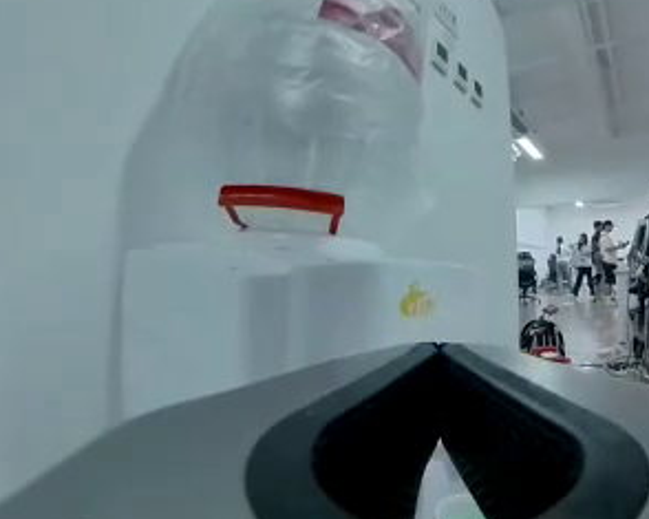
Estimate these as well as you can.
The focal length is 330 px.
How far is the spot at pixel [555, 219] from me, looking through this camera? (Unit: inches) It's roughly 182.3 in from the lens.
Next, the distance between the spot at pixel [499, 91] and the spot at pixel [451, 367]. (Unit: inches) approx 58.9 in
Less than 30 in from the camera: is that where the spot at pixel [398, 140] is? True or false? true
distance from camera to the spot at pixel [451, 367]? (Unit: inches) It's 3.9 in away.
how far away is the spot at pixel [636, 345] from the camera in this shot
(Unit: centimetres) 236.3 cm.
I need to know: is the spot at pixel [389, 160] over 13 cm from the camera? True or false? true
